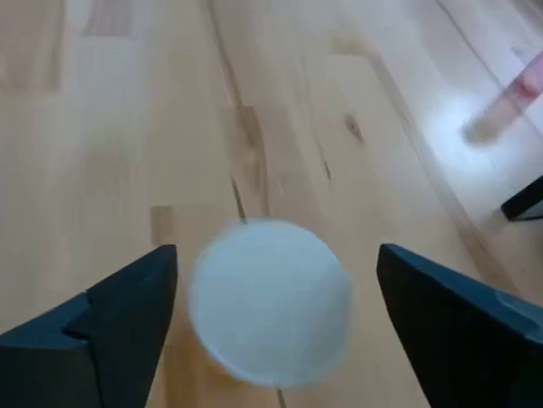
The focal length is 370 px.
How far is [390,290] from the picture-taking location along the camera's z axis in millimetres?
101

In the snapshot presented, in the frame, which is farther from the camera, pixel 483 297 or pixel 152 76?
pixel 152 76

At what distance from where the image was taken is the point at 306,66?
0.257 metres

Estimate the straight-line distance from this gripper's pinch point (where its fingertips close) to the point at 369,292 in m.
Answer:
0.086

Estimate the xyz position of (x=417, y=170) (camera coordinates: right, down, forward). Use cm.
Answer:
(8.9, -2.0, 22.9)

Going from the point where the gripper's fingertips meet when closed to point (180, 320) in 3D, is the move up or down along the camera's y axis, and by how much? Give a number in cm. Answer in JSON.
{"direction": "down", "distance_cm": 3.1}

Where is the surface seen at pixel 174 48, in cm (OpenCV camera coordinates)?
(-6.4, -10.3, 24.0)

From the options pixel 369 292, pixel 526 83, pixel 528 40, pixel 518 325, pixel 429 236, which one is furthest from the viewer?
pixel 528 40

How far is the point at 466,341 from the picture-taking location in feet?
0.241

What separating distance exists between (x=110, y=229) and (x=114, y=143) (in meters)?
0.051

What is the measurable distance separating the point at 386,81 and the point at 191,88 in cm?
13.8

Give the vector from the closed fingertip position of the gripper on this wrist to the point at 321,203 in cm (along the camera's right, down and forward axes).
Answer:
(2.2, -1.9, 9.2)

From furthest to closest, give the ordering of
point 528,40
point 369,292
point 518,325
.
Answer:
1. point 528,40
2. point 369,292
3. point 518,325

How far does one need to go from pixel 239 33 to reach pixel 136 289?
0.233 metres

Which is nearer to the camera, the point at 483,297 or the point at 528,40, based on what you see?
the point at 483,297

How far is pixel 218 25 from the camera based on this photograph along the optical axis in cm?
26.1

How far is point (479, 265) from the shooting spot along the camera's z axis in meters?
0.202

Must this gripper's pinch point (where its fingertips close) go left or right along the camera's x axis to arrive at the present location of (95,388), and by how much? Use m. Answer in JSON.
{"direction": "left", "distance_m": 0.034}

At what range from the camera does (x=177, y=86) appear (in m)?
0.223

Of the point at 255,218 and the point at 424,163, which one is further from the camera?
the point at 424,163

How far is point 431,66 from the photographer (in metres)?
0.288

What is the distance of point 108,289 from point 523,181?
0.854 feet

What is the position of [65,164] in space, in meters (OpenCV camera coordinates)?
(-0.104, -0.020, 0.180)

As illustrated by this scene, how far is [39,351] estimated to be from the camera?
4.4 cm

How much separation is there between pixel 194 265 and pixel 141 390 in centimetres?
9.1

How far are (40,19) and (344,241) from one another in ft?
0.770

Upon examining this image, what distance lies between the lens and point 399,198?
0.214 meters
